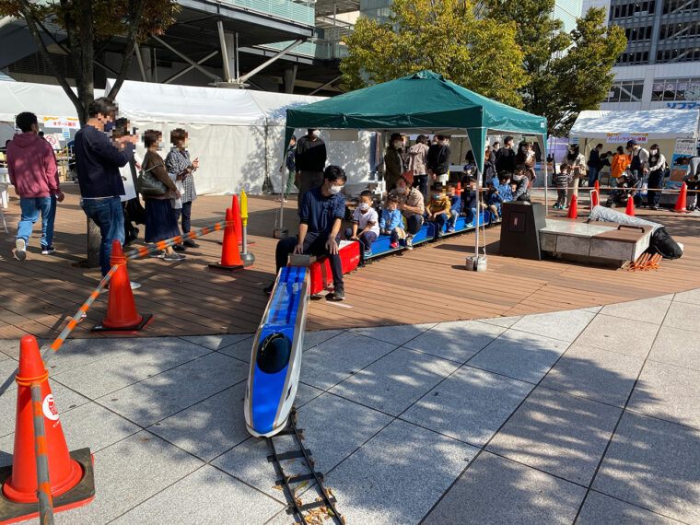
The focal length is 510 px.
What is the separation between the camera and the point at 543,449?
11.3ft

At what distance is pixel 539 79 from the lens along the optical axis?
27750 mm

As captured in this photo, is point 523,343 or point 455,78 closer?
point 523,343

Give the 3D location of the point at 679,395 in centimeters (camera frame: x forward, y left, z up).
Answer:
(421, -271, -109)

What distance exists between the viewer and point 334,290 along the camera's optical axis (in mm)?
6562

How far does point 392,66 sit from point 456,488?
771 inches

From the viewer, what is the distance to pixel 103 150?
6.05 m

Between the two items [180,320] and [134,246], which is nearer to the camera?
[180,320]

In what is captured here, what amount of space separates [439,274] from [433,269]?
11.9 inches

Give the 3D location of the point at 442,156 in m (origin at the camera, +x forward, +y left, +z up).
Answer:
(12.49, -2.26, 2.59)

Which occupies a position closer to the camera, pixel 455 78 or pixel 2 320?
pixel 2 320

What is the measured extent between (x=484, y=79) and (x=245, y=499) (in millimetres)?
19630

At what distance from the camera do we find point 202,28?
2477cm

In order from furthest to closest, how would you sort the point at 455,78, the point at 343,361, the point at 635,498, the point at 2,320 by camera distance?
the point at 455,78
the point at 2,320
the point at 343,361
the point at 635,498

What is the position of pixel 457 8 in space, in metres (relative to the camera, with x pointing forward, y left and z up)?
(20.88, -4.37, 10.34)

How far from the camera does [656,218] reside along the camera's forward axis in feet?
48.1

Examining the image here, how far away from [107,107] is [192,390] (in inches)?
147

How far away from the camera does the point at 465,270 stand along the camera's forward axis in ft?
27.2

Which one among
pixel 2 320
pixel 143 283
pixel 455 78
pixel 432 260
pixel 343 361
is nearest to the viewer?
pixel 343 361

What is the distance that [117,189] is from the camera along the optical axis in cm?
641

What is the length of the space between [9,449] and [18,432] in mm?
685

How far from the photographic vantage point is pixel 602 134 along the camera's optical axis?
874 inches

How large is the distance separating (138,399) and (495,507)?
2747 millimetres
